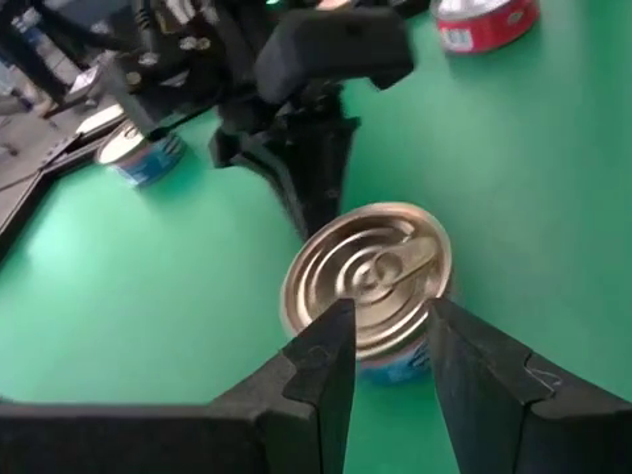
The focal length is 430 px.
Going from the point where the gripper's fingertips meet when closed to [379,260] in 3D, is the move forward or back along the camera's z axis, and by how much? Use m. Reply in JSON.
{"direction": "forward", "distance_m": 0.088}

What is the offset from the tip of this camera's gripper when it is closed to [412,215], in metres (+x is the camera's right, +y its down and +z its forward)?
(0.026, -0.030, 0.091)

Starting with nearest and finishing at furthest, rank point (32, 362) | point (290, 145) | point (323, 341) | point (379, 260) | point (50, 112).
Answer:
point (323, 341), point (379, 260), point (290, 145), point (32, 362), point (50, 112)

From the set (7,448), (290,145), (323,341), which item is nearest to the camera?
(7,448)

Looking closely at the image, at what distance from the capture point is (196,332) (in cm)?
29.5

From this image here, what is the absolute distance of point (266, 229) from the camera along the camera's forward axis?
32.9 cm

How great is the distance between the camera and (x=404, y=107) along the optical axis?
0.34m

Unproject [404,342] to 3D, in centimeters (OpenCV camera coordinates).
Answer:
(3.6, 4.3, 17.1)

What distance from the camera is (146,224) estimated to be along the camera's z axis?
42.3 centimetres

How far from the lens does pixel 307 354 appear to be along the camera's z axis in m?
0.07

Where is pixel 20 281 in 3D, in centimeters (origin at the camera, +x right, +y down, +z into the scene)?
(-31.3, 4.7, 47.9)

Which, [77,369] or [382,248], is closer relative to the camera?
[382,248]

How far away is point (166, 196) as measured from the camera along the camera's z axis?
43.9 centimetres

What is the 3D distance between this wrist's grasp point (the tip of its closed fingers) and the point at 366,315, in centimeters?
7.8

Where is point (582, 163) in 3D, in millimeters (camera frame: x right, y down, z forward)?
(150, -41, 227)

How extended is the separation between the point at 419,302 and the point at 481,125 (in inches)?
6.59

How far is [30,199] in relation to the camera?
599mm

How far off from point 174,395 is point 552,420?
10.27 inches

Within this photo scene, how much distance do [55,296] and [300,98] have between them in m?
0.34

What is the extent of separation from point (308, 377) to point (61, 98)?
4824mm

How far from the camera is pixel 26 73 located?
3929 millimetres

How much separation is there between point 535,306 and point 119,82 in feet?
0.71

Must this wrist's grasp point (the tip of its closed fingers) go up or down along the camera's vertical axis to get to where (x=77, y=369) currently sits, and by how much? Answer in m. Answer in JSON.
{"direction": "down", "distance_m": 0.080}

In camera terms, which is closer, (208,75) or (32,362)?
(208,75)

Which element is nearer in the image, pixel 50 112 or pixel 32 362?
pixel 32 362

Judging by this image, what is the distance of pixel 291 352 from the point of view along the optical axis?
74 mm

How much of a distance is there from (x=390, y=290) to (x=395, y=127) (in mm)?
184
